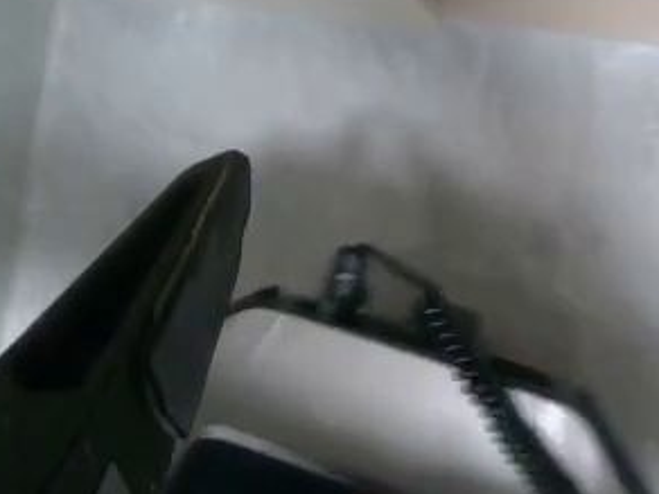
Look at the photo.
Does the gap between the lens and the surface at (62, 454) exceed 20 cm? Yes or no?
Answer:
No.
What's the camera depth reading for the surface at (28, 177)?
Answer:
86.7 cm.
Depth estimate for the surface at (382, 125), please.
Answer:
74.7 cm.
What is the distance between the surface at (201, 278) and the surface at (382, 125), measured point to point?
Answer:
65.3 cm.
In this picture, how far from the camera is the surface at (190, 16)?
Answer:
80.4 cm.
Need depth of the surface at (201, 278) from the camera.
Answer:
11.1 cm.
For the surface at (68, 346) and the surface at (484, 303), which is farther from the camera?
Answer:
The surface at (484, 303).
